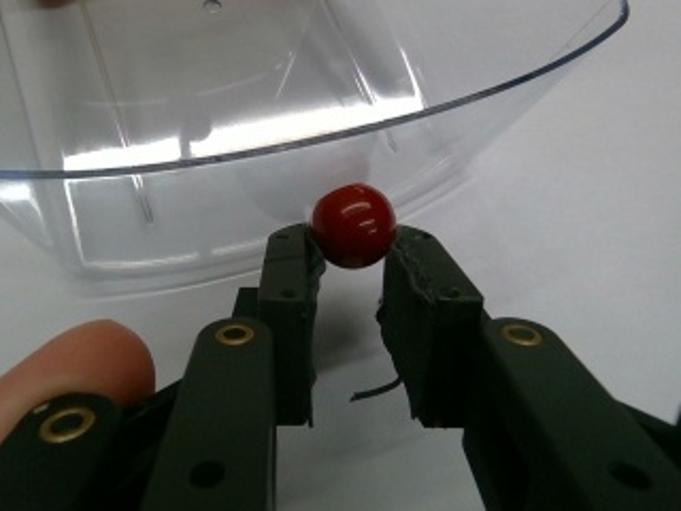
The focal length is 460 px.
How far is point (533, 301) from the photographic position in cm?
13.2

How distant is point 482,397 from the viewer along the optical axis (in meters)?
0.075

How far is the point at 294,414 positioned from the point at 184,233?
0.066 metres

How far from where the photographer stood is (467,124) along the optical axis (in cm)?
16.0

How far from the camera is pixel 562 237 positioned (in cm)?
14.4

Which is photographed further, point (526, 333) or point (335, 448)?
point (335, 448)

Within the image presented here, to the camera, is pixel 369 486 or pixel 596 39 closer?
pixel 369 486

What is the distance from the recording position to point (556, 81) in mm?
177

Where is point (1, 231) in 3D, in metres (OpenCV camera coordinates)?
(-0.089, -0.006, 0.113)

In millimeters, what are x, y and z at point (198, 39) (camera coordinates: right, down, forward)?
(-50, -76, 158)

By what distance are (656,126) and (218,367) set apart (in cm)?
18.3

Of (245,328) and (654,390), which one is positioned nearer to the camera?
(245,328)

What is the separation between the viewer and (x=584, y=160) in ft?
0.529

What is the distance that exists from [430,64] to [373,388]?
120 mm

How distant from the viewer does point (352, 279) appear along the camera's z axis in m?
0.125

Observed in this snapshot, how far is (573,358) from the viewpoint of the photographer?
70mm

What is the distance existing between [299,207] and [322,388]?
4.8 centimetres

